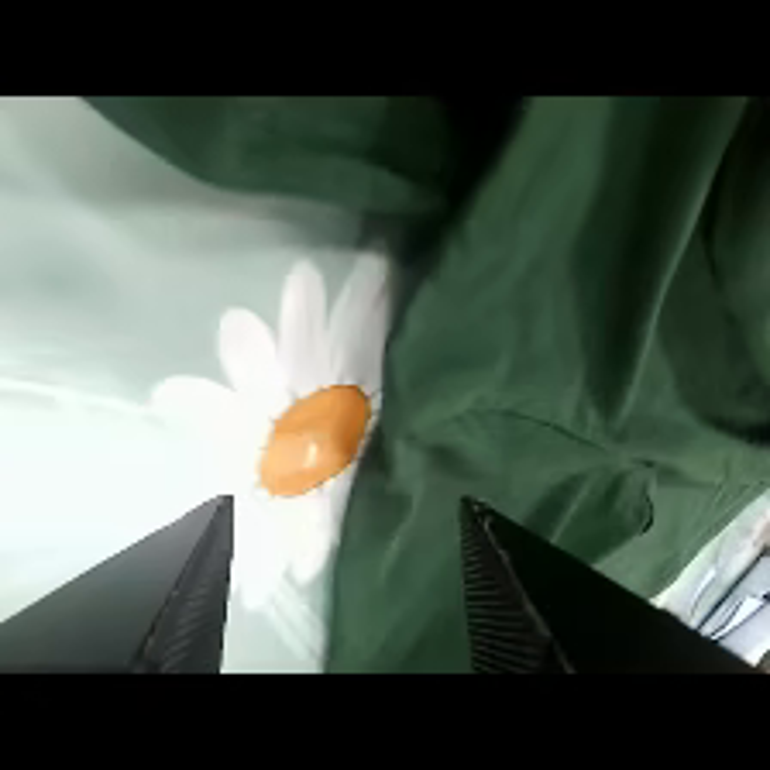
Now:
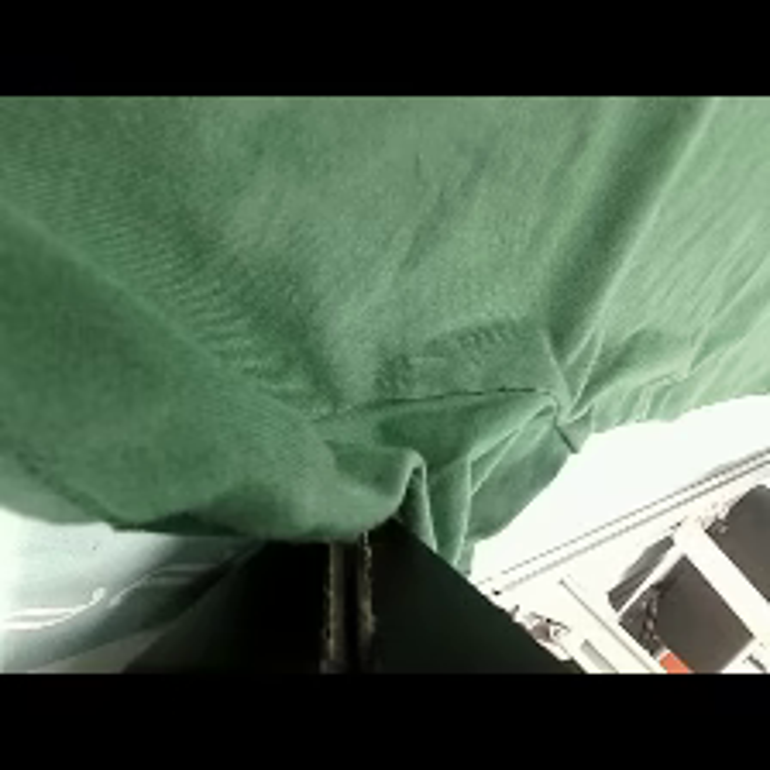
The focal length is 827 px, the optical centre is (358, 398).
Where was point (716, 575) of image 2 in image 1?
out of view
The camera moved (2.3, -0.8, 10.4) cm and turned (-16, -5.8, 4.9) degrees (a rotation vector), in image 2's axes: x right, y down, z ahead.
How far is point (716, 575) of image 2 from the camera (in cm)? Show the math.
Match in image 1: out of view, so can't triangulate
Depth by eye ≈ 50.6 cm
